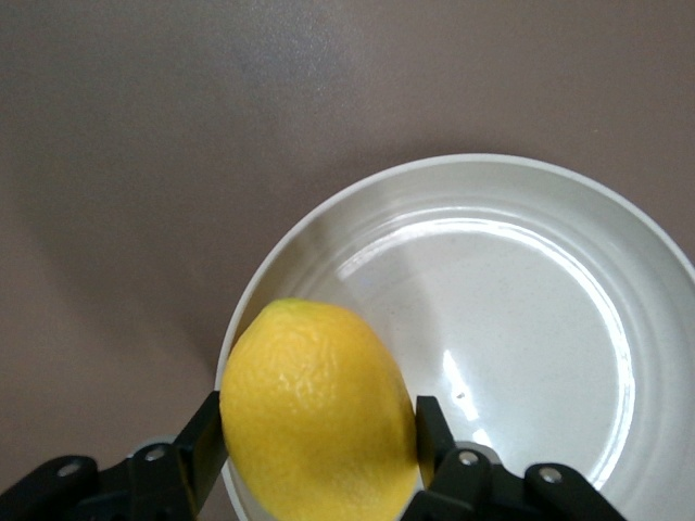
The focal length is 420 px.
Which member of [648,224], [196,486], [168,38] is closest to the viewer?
[196,486]

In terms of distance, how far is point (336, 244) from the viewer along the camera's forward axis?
0.548ft

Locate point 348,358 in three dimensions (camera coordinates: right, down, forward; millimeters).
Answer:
(-1, 28, 128)

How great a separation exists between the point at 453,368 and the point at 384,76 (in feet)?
0.416

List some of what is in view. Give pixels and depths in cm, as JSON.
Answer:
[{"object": "lemon", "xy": [317, 413], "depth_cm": 12.1}, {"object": "beige-cream plate", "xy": [652, 327], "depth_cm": 17.0}]

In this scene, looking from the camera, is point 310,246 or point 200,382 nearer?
point 310,246

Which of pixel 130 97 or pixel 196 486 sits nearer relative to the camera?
pixel 196 486

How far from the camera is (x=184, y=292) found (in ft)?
0.597

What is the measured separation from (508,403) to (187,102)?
7.38 inches

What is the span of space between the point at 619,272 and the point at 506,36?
10.9cm

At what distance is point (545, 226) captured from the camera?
6.64 inches

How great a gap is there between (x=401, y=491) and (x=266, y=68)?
168 mm

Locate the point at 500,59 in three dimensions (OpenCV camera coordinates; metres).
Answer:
(0.063, -0.087, 0.176)

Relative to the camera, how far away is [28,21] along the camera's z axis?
6.89 inches

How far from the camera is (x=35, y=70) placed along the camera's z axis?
0.176m

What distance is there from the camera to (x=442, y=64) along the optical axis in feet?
0.579

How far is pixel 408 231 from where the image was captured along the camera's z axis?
0.171 meters

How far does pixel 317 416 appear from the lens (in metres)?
0.120
